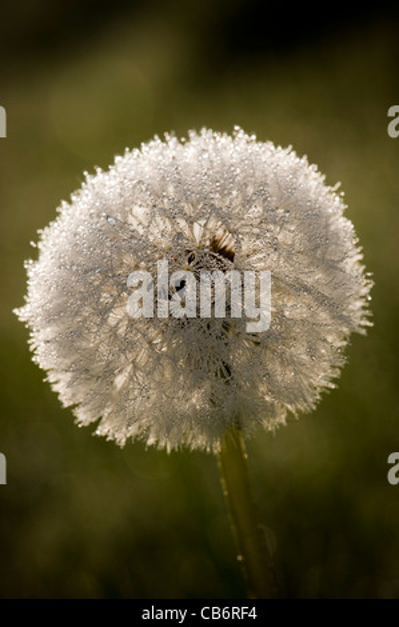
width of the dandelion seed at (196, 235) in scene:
4 centimetres.
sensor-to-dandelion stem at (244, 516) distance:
13 centimetres.
